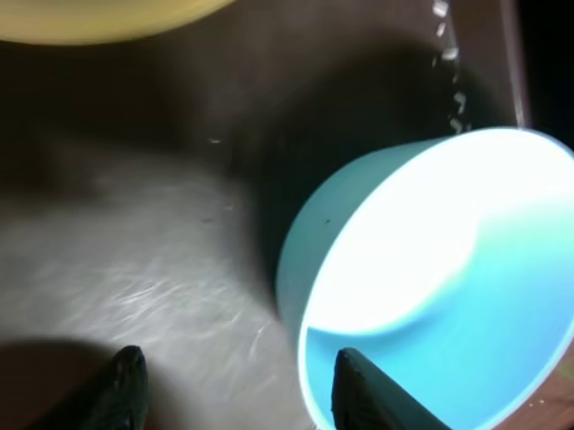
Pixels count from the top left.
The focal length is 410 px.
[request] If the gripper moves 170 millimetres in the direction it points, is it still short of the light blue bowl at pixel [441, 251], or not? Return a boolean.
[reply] False
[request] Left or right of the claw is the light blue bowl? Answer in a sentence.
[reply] Measured against the claw, the light blue bowl lies right.
